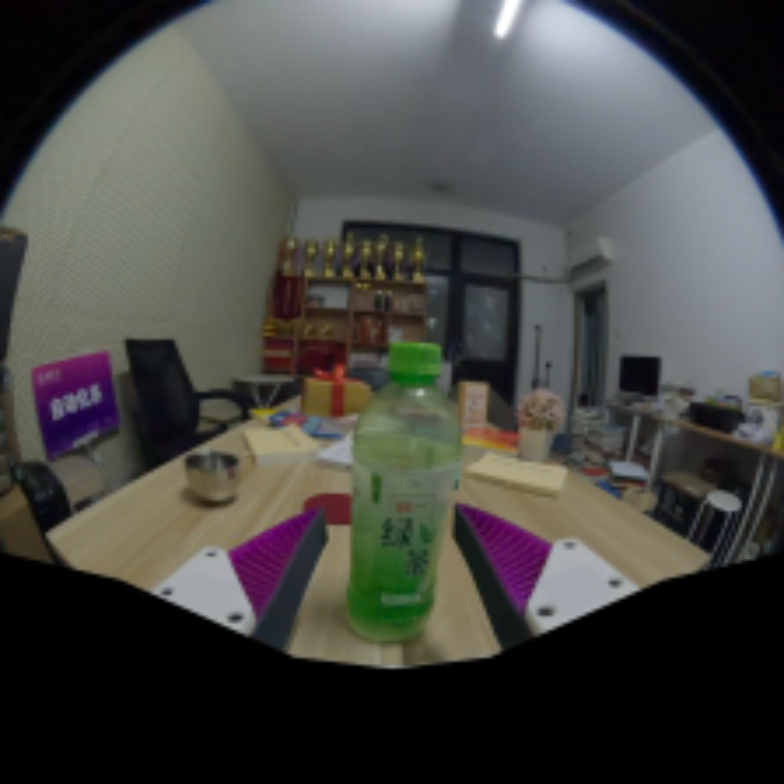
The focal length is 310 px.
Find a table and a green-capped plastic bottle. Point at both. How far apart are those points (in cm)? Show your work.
Table: pixel (159, 519), depth ≈ 25.9 cm
Green-capped plastic bottle: pixel (407, 491), depth ≈ 13.0 cm
Offset in the image plane ≈ 31.1 cm
Depth offset = 25.9 - 13.0 = 12.9 cm
Total distance = √(offset in the image plane² + depth offset²) = √(31.1² + 12.9²) = 33.7 cm
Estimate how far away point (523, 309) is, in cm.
353.8
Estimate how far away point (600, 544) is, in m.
0.302
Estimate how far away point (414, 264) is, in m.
3.328
